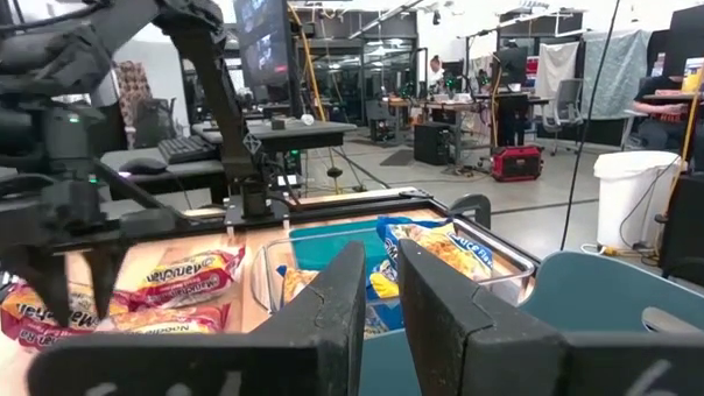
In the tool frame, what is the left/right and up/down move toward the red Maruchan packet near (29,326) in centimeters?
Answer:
left by 32.7 cm, down by 20.2 cm
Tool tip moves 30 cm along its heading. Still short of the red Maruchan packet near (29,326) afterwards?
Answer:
no
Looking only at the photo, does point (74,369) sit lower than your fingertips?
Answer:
yes
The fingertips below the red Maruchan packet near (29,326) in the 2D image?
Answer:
no
